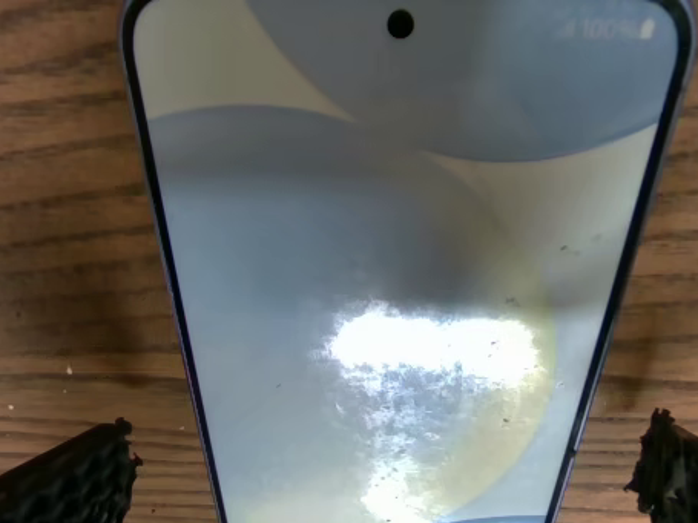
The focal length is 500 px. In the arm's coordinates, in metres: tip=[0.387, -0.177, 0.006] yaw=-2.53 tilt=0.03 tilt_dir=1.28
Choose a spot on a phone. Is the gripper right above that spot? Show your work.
Phone: at (404, 148)
Spot straight below the gripper: (365, 435)
Offset right in the picture: about 0.006 m
Offset up in the picture: about 0.057 m
Picture right, in the arm's axes = (cos(yaw), sin(yaw)) = (cos(-2.53), sin(-2.53)) = (-0.819, -0.574)
Picture up, in the arm's axes = (-sin(yaw), cos(yaw)) = (0.574, -0.819)
Move = offset right * picture right + offset up * picture up = 0.006 * (-0.819, -0.574) + 0.057 * (0.574, -0.819) = (0.028, -0.050) m
New position = tip + move = (0.387, -0.177) + (0.028, -0.050) = (0.415, -0.227) m
Length of the move = sqrt(0.028^2 + (-0.050)^2) = 0.057 m
Lined up (within 0.02 m)? 0.057 >= 0.02, so no
